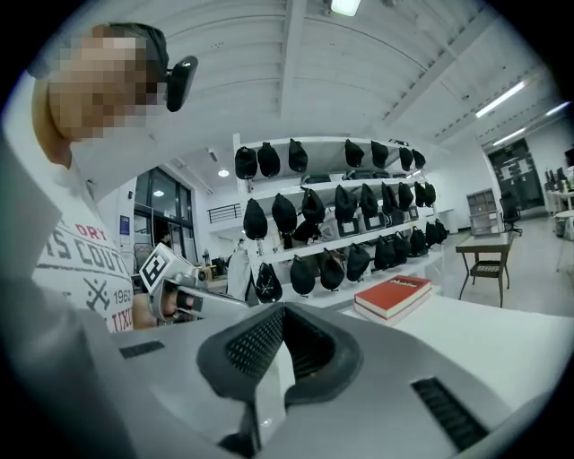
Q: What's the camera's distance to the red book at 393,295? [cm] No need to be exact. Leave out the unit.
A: 36
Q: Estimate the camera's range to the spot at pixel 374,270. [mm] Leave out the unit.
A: 1085
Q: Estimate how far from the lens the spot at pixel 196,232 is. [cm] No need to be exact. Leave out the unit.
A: 520
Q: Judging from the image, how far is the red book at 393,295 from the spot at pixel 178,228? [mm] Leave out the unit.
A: 6029
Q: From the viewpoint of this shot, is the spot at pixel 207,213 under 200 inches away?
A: No.
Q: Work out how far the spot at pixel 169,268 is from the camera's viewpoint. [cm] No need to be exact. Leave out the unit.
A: 15
